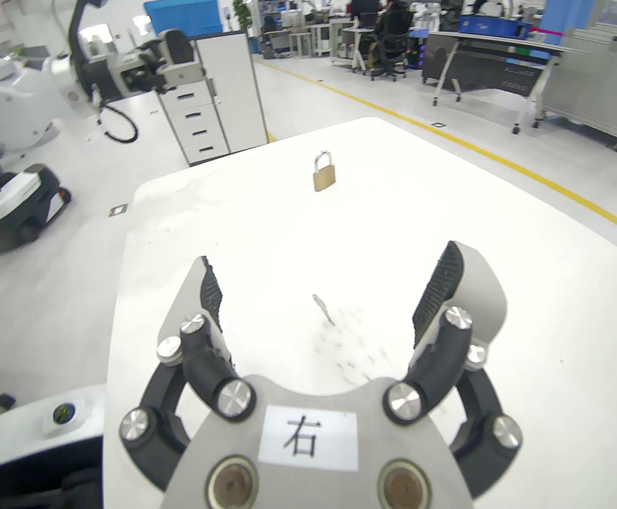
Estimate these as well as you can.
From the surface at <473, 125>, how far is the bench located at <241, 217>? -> 2932 millimetres
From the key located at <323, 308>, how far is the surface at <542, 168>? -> 2388 millimetres
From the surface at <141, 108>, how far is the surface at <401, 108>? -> 4434 millimetres
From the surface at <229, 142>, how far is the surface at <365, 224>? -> 2086 millimetres
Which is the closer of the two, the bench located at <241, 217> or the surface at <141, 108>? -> the bench located at <241, 217>
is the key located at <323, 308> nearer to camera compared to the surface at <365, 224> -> yes
